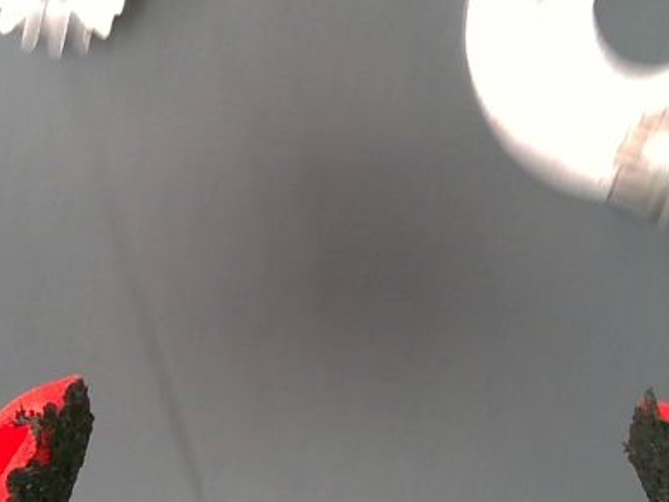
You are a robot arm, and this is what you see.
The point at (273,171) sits 27.3 centimeters from the camera.
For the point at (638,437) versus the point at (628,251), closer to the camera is the point at (638,437).
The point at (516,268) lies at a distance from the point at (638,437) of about 19.8 centimeters.
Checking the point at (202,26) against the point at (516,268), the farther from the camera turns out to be the point at (516,268).
